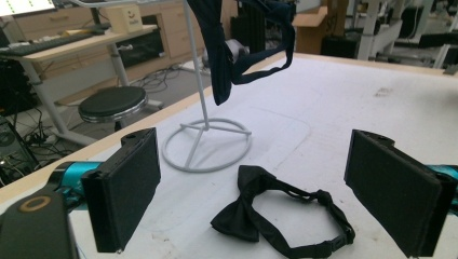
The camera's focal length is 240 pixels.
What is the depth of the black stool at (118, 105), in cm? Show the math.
Real size ≈ 28.7 cm
Edges: (87, 121), (145, 92)
Size in the image = √((145 - 87)² + (121 - 92)²) = 65 px
Distance from the camera = focal length × real size / size in the image = 240 × 28.7 / 65 = 106.0 cm
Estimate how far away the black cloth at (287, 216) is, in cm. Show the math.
Real size ≈ 11.1 cm
Edges: (238, 198), (352, 241)
Size in the image = √((352 - 238)² + (241 - 198)²) = 122 px
Distance from the camera = focal length × real size / size in the image = 240 × 11.1 / 122 = 21.8 cm
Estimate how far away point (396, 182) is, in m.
0.07
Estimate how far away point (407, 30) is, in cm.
267.0
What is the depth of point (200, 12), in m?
0.19
